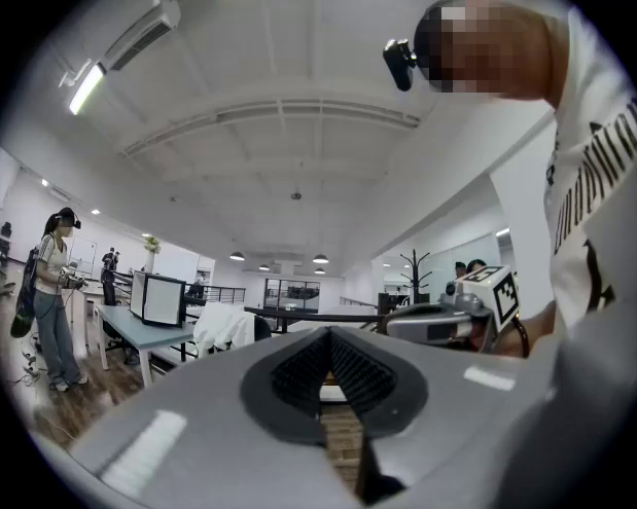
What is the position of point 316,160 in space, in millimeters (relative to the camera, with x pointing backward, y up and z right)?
(-2641, 1759, -49)

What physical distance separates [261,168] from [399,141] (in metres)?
2.58

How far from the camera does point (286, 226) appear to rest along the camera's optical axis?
5.50 m

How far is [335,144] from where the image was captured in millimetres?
2230

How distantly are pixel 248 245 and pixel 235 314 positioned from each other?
6.91 m

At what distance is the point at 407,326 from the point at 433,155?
6.533ft

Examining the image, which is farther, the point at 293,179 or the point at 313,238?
the point at 313,238

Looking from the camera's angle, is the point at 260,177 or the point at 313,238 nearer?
the point at 260,177

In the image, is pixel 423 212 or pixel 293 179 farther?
pixel 293 179

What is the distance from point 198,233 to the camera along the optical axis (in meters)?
4.46

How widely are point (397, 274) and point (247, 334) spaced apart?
5924 millimetres

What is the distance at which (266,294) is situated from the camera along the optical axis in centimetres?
727.5

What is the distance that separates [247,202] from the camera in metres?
4.07

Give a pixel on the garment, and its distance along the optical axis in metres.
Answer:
(225, 328), 0.545 metres

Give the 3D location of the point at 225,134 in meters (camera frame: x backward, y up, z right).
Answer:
(-2.009, 2.029, -1.586)

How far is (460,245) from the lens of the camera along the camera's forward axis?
2.64 m

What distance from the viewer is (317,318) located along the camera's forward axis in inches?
63.60

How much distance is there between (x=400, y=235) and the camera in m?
2.15
